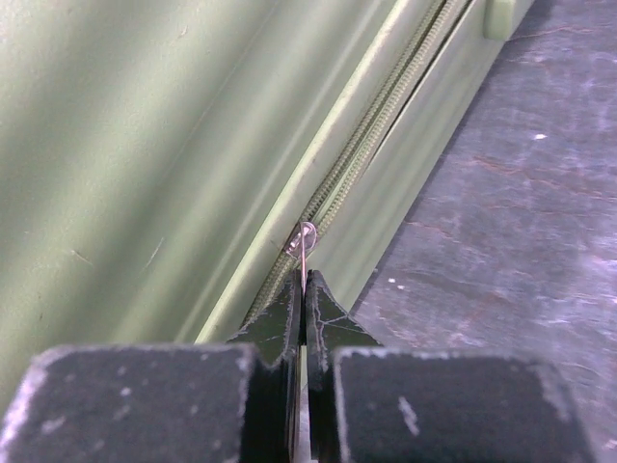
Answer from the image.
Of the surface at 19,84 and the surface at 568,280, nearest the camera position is the surface at 19,84.
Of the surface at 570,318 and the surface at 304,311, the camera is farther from the surface at 570,318.
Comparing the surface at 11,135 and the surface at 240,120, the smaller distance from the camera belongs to the surface at 11,135.
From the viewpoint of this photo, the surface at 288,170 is 5.1 inches away.
